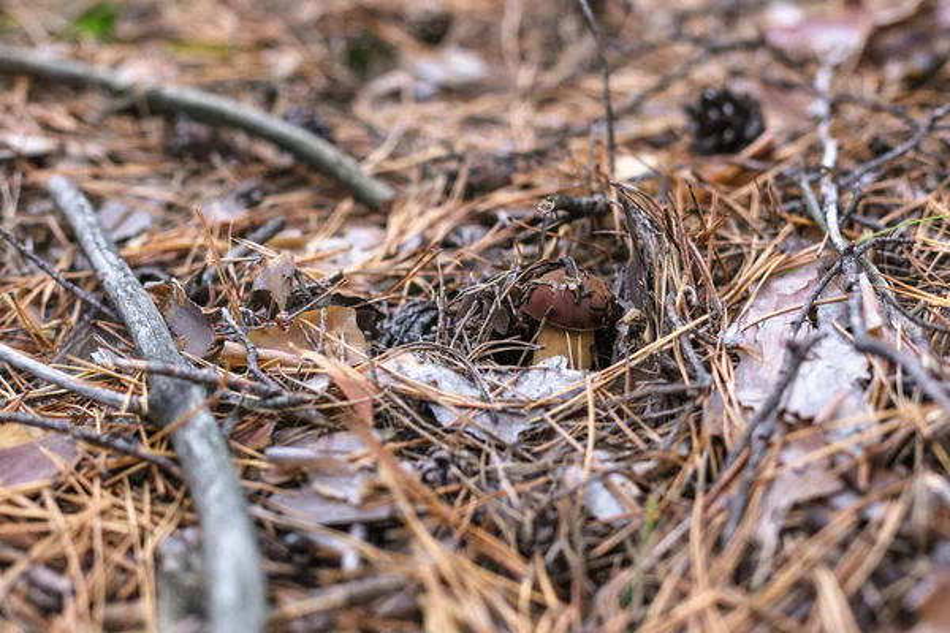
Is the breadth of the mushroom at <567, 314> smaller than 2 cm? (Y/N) N
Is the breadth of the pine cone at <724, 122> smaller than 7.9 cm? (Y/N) Y
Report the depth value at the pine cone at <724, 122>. Around 68.1 cm.
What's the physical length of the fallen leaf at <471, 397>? It's 8.2 cm long.
